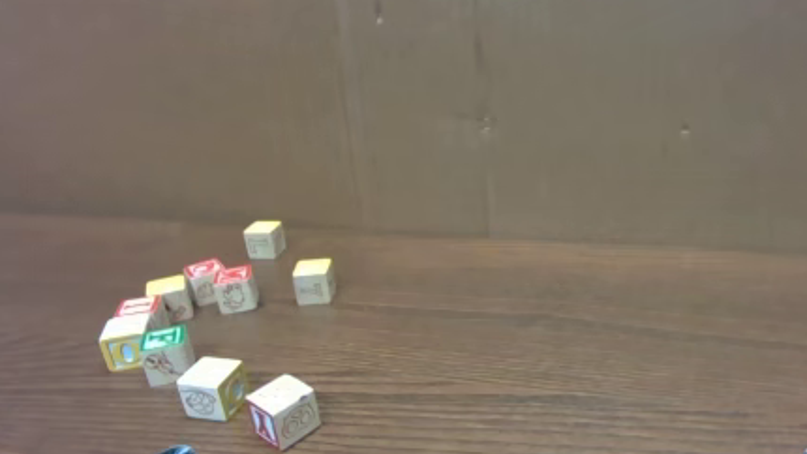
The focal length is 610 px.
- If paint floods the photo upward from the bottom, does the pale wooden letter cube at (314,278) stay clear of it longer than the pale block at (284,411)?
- Yes
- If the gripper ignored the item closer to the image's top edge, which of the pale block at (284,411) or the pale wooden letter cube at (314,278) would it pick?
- The pale block
